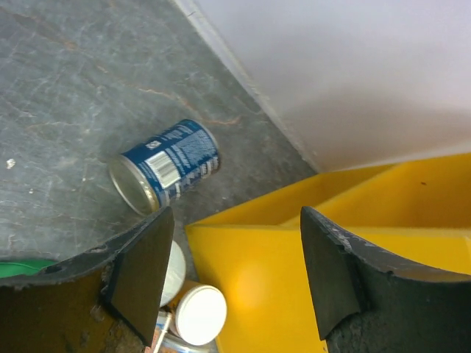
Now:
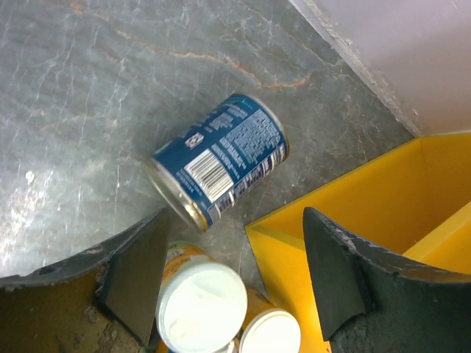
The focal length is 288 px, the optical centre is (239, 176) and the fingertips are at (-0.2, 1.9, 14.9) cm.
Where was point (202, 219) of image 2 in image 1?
[156, 201]
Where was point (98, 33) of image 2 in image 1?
[84, 65]
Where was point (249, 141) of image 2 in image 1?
[192, 149]
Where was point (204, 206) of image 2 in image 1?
[158, 190]
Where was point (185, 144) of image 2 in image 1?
[145, 146]
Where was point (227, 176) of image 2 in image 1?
[175, 171]
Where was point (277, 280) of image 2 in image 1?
[208, 266]
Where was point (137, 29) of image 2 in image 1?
[114, 67]
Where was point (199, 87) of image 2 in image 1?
[156, 114]
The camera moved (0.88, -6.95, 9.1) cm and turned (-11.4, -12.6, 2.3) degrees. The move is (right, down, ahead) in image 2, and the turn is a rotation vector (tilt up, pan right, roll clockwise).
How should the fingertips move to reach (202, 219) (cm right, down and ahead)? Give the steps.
Same point in image 1: (156, 201)
Lens distortion: small
Corrected for the turn = (156, 201) rotated by (11.4, 12.6, -2.3) degrees = (221, 145)
Parallax in y = 145 - 219 = -74 px
Pixels from centre = 145 - 176 = -31 px
Depth = (focal length * move down - pixels from centre * move ahead) / parallax = (288 * (-6.95) - (-31) * 9.1) / (-74) = (-2001.6 - (-282.1)) / (-74) = -1719.5 / (-74) = 23.2 cm
Right of the camera = (x - centre x) * depth / focal length = (202 - 239) * 23.2 / 288 = -3.0 cm
Down from the camera = (y - centre y) * depth / focal length = (219 - 176) * 23.2 / 288 = 3.5 cm
From the fingertips = (right, down, depth) - fingertips = (-3.0, 3.5, 23.2) - (-0.2, 1.9, 14.9) = (-2.8, 1.6, 8.3) cm
Would the fingertips close on that exact spot? no
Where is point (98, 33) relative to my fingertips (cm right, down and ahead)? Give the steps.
Same point in image 1: (84, 65)
Lens distortion: small
Corrected for the turn = (84, 65) rotated by (11.4, 12.6, -2.3) degrees = (142, 13)
Parallax in x = 142 - 98 = 44 px
Pixels from centre = 142 - 239 = -97 px
Depth = (focal length * move right - pixels from centre * move ahead) / parallax = (288 * 0.88 - (-97) * 9.1) / 44 = (253.44 - (-882.7)) / 44 = 1136.14 / 44 = 25.8 cm
Right of the camera ≈ -12.8 cm
Down from the camera ≈ -12.9 cm
From the fingertips = (right, down, depth) - fingertips = (-12.8, -12.9, 25.8) - (-0.2, 1.9, 14.9) = (-12.6, -14.8, 10.9) cm
Would the fingertips close on that exact spot? no
